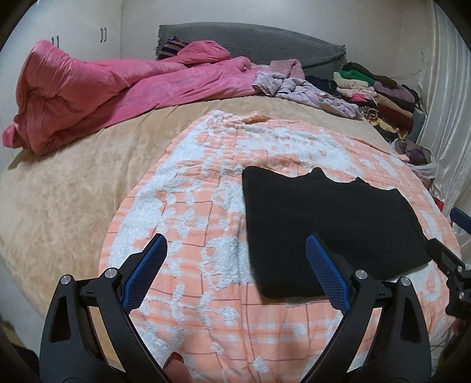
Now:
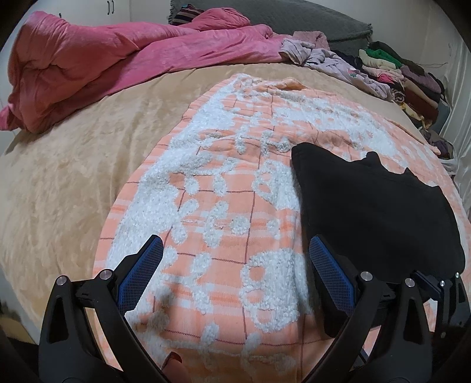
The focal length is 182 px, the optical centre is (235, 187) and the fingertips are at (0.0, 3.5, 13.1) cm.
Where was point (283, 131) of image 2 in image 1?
[238, 159]
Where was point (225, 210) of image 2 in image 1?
[192, 213]
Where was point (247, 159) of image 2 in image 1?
[210, 180]
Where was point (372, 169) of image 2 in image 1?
[314, 182]
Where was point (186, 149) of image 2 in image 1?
[167, 175]
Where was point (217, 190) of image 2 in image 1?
[187, 201]
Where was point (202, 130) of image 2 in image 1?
[179, 161]
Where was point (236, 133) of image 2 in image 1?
[204, 162]
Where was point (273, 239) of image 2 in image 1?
[223, 230]
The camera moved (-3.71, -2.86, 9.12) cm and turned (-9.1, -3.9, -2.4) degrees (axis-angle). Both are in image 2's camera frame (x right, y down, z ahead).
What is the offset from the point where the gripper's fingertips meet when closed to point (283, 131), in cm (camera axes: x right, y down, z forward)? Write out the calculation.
Match in image 1: (238, 159)
Lens distortion: too large to triangulate
Depth by eye ≈ 25.6 cm
Right of the camera ≈ 7.1 cm
Down from the camera ≈ -8.5 cm
Offset = (right, down, depth) - fingertips = (7.1, -8.5, 25.6) - (0.0, 3.5, 13.1) = (7.1, -12.0, 12.5) cm
Would the fingertips close on that exact spot? no
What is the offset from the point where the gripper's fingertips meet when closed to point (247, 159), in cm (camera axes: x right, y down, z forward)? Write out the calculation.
Match in image 1: (210, 180)
Lens distortion: small
Without the rotation = (210, 180) rotated by (9.1, 3.9, 2.4) degrees = (223, 150)
Shift in x = 223 - 247 = -24 px
Pixels from centre = 223 - 235 = -12 px
Depth = (focal length * move right - pixels from centre * move ahead) / shift = (182 * (-3.71) - (-12) * 9.12) / (-24) = (-675.22 - (-109.44)) / (-24) = -565.78 / (-24) = 23.6 cm
Right of the camera = (x - centre x) * depth / focal length = (247 - 235) * 23.6 / 182 = 1.6 cm
Down from the camera = (y - centre y) * depth / focal length = (159 - 187) * 23.6 / 182 = -3.6 cm
Offset = (right, down, depth) - fingertips = (1.6, -3.6, 23.6) - (0.0, 3.5, 13.1) = (1.6, -7.1, 10.5) cm
Would the fingertips close on that exact spot? no
